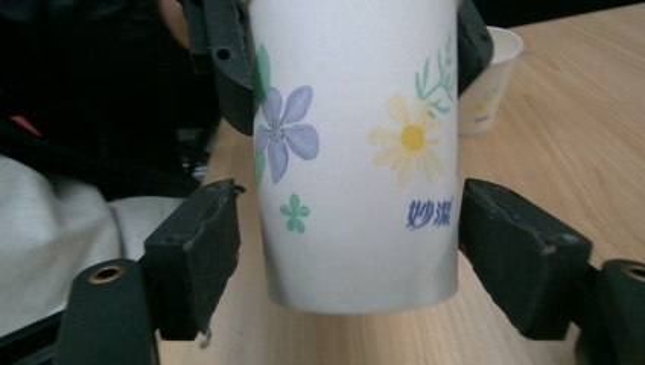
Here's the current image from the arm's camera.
Euclidean distance the surface at (508, 218) to the surface at (635, 222) (inches): 9.2
closer to viewer the surface at (635, 222) vs the surface at (127, 175): surface at (635, 222)
camera depth of the surface at (566, 300) (inches): 2.6
